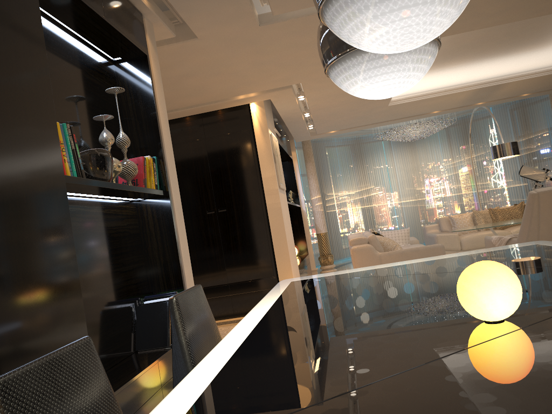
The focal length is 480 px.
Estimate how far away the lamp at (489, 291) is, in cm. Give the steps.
Edges: (456, 290), (522, 290)
Real size ≈ 13.7 cm
Apparent size = 522 - 456 = 66 px
Distance = focal length · real size / apparent size = 480 · 13.7 / 66 = 99.6 cm
